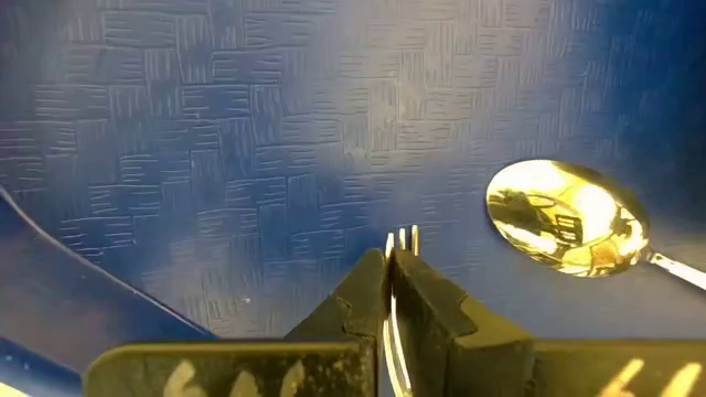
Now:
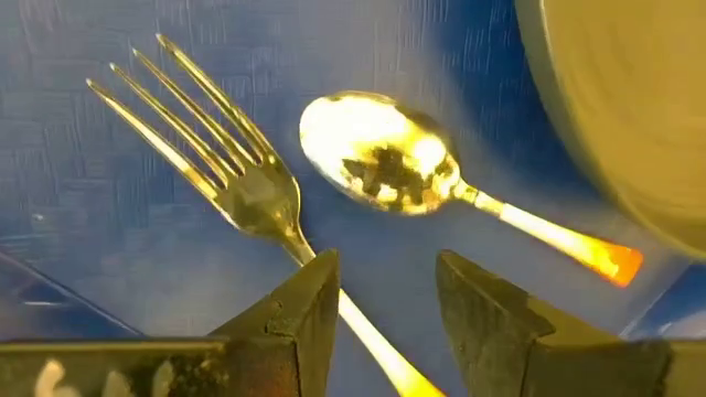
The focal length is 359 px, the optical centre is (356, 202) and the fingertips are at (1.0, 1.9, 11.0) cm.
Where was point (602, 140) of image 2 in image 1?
out of view
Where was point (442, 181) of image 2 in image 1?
[623, 242]
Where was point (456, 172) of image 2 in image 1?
[637, 233]
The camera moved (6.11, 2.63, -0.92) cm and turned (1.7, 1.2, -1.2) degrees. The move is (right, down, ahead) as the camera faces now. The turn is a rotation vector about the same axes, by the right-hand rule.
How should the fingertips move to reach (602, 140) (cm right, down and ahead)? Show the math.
In image 1: out of view, so can't triangulate
Estimated depth ≈ 14.7 cm
Right of the camera = (x − centre x) × depth / focal length = (602 − 356) × 14.7 / 359 = 10.1 cm
Down from the camera = (y − centre y) × depth / focal length = (140 − 202) × 14.7 / 359 = -2.5 cm
Offset = (right, down, depth) − fingertips = (10.1, -2.5, 14.7) − (1.0, 1.9, 11.0) = (9.1, -4.4, 3.7) cm
Would the fingertips close on that exact spot? no
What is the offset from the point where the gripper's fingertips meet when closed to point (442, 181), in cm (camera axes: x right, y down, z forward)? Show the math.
In image 1: (623, 242)
Lens distortion: small
Corrected for the turn = (623, 242) rotated by (-1.7, -1.2, 1.2) degrees = (612, 258)
Disparity in x = 612 − 442 = 170 px
Pixels from centre = 612 − 356 = 256 px
Depth = (focal length × move right − pixels from centre × move ahead) / disparity = (359 × 6.11 − 256 × (-0.92)) / 170 = (2193.49 − (-235.52)) / 170 = 2429.01 / 170 = 14.3 cm
Right of the camera = (x − centre x) × depth / focal length = (442 − 356) × 14.3 / 359 = 3.4 cm
Down from the camera = (y − centre y) × depth / focal length = (181 − 202) × 14.3 / 359 = -0.8 cm
Offset = (right, down, depth) − fingertips = (3.4, -0.8, 14.3) − (1.0, 1.9, 11.0) = (2.4, -2.7, 3.3) cm
Would the fingertips close on that exact spot? no
